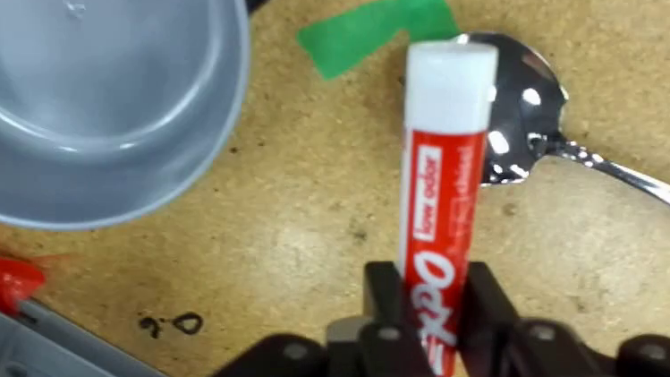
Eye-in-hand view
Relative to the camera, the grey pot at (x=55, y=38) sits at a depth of 10 in.
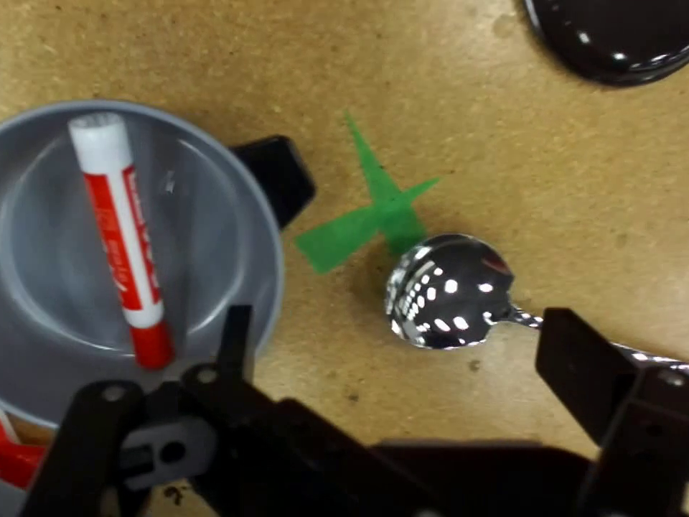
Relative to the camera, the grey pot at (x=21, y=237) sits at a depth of 8 in.
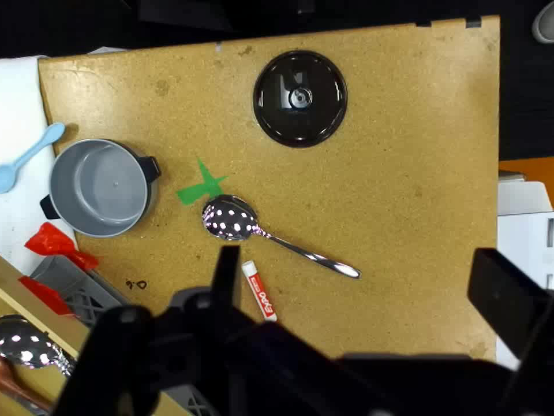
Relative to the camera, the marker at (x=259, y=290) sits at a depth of 23 in.
